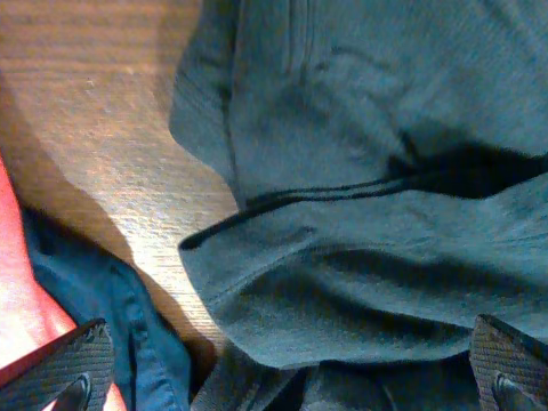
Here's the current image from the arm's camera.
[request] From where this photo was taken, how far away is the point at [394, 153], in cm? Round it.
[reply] The point at [394, 153] sits about 14 centimetres away.
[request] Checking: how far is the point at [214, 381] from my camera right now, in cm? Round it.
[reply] 18 centimetres from the camera.
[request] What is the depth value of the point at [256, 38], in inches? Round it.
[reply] It's 5 inches away.
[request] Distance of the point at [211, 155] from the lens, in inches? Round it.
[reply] About 6 inches.
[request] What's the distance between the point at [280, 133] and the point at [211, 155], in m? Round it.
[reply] 0.03 metres
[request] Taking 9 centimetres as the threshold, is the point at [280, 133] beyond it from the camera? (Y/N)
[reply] Y.
